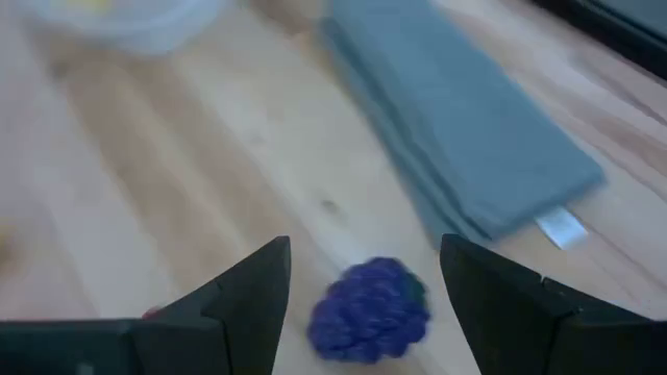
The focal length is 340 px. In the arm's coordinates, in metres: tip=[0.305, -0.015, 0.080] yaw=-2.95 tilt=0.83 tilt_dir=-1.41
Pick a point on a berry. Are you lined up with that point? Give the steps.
Berry: at (368, 310)
Spot straight below the gripper: (352, 285)
Offset right in the image: about 0.007 m
Offset up in the image: about -0.013 m
Image right, in the arm's axes = (cos(yaw), sin(yaw)) = (cos(-2.95), sin(-2.95)) = (-0.982, -0.190)
Image up, in the arm's axes = (-sin(yaw), cos(yaw)) = (0.190, -0.982)
Move = offset right * image right + offset up * image up = 0.007 * (-0.982, -0.190) + (-0.013) * (0.190, -0.982) = (-0.009, 0.011) m
Goal = tip + move = (0.305, -0.015) + (-0.009, 0.011) = (0.296, -0.004) m
Distance to move = sqrt((-0.009)^2 + 0.011^2) = 0.014 m
Lined up (within 0.02 m)? 0.014 < 0.02, so yes
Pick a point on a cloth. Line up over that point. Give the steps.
Cloth: at (459, 146)
Spot straight below the gripper: (352, 285)
Offset right in the image: about 0.077 m
Offset up in the image: about 0.099 m
Image right, in the arm's axes = (cos(yaw), sin(yaw)) = (cos(-2.95), sin(-2.95)) = (-0.982, -0.190)
Image up, in the arm's axes = (-sin(yaw), cos(yaw)) = (0.190, -0.982)
Move = offset right * image right + offset up * image up = 0.077 * (-0.982, -0.190) + 0.099 * (0.190, -0.982) = (-0.057, -0.112) m
Goal = tip + move = (0.305, -0.015) + (-0.057, -0.112) = (0.248, -0.127) m
Distance to move = sqrt((-0.057)^2 + (-0.112)^2) = 0.126 m
Lined up already (within 0.02 m)? 0.126 >= 0.02, so no
